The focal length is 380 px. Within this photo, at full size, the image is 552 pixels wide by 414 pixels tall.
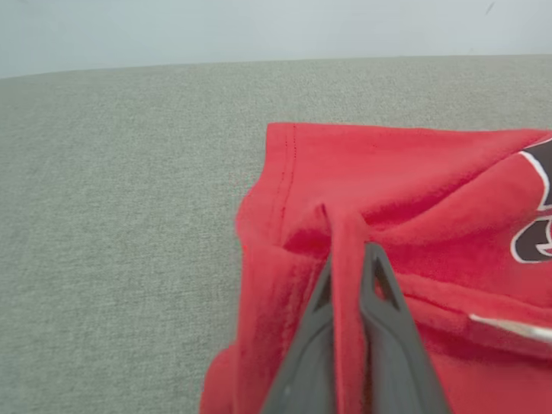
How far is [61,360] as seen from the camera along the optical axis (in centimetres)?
15.5

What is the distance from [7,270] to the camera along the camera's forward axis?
189mm

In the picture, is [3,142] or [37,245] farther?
[3,142]

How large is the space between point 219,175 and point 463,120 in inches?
6.41

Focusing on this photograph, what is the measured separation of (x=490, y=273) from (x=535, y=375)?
0.041 m

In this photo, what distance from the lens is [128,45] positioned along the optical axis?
1.616 feet

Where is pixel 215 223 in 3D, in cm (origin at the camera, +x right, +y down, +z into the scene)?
(-2.9, 0.8, 19.2)

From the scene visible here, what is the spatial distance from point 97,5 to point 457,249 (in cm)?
48.8

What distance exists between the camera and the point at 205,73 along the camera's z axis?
1.071 feet

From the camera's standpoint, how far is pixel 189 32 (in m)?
0.482

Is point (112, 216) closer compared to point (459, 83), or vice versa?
point (112, 216)

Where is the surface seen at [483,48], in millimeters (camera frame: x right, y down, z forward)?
(289, -227, 486)

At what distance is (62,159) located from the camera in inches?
9.62

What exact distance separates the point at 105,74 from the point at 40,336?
9.93 inches

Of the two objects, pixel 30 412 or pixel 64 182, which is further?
pixel 64 182

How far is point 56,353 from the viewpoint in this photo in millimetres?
157

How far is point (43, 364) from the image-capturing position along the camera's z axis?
0.155 meters

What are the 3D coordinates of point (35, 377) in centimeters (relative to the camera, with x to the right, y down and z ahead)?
(-8.9, 6.4, 15.2)

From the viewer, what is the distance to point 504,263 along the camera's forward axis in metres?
0.139

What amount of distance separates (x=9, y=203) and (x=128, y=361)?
0.411 ft

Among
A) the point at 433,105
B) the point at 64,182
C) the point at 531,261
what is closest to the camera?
the point at 531,261

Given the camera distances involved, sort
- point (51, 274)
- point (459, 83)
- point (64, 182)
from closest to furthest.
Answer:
1. point (51, 274)
2. point (64, 182)
3. point (459, 83)

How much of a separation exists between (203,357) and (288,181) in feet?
0.298
